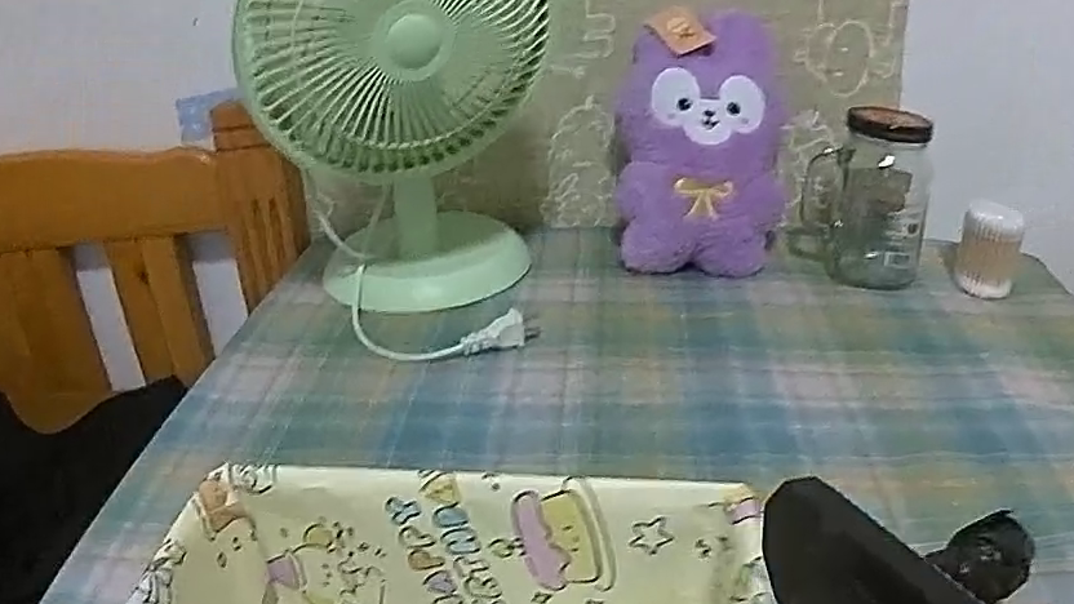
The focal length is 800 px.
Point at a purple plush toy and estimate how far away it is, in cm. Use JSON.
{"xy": [700, 118], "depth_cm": 58.3}
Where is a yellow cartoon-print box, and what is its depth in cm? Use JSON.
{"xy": [649, 572], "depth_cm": 27.4}
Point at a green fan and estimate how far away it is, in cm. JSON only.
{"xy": [391, 13], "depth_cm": 43.0}
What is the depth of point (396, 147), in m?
0.492
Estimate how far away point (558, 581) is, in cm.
27.8
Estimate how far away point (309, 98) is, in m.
0.448
